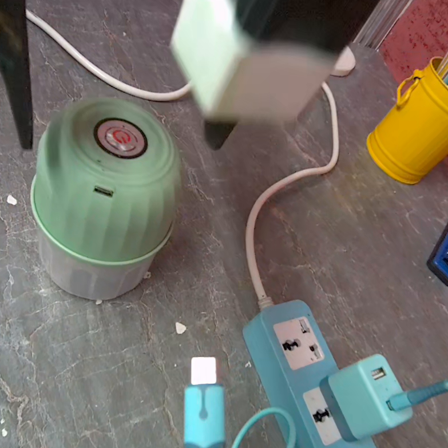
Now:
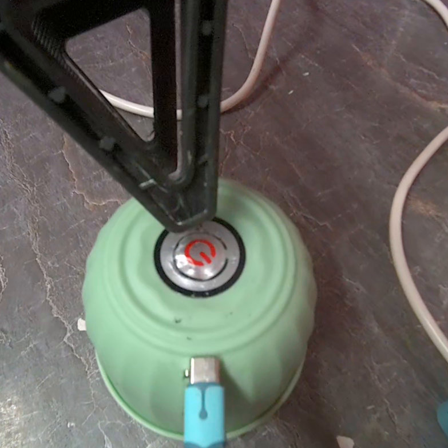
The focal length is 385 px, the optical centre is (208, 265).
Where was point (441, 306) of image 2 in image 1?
[267, 272]
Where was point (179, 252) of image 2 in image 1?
[110, 132]
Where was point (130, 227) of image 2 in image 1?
[84, 109]
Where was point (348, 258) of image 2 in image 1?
[218, 224]
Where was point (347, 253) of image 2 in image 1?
[219, 221]
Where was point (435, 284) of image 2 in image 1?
[268, 258]
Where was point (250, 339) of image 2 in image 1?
[136, 185]
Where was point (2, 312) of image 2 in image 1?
out of view
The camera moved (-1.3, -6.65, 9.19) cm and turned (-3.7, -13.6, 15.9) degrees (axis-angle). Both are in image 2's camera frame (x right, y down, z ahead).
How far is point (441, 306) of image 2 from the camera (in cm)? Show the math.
Match in image 1: (267, 272)
Lens distortion: small
Corrected for the turn = (267, 272) rotated by (3.7, 13.6, -15.9) degrees = (361, 216)
Shift in y = 216 - 306 = -90 px
Pixels from centre = 216 - 265 = -49 px
Depth = (focal length · move down - pixels from centre · move ahead) / shift = (385 · (-6.65) - (-49) · 9.19) / (-90) = (-2560.25 - (-450.31)) / (-90) = -2109.94 / (-90) = 23.4 cm
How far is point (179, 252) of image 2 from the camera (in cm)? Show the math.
Match in image 1: (110, 132)
Lens distortion: small, but non-square pixels can throw off triangulation
Depth by eye ≈ 12.3 cm
